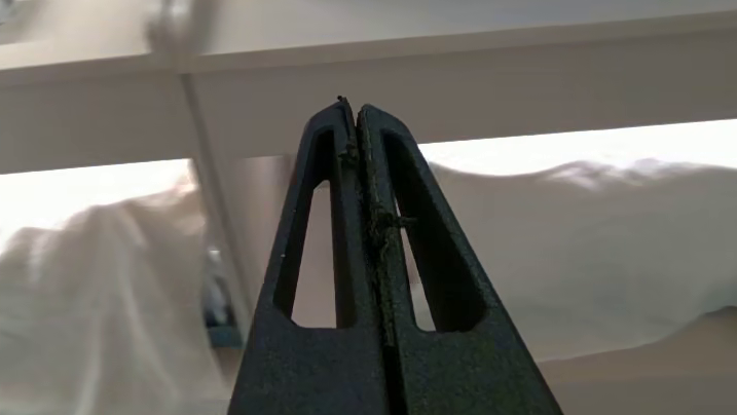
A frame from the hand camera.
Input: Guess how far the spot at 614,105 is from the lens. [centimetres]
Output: Roughly 49.8 cm from the viewpoint.
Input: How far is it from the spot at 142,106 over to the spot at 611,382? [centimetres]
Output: Best guess: 64.3 cm.
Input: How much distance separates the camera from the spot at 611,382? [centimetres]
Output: 83.6 cm, roughly.
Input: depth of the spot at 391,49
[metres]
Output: About 0.444 m.
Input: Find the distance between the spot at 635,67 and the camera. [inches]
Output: It's 18.6 in away.
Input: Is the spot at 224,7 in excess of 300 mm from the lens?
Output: yes
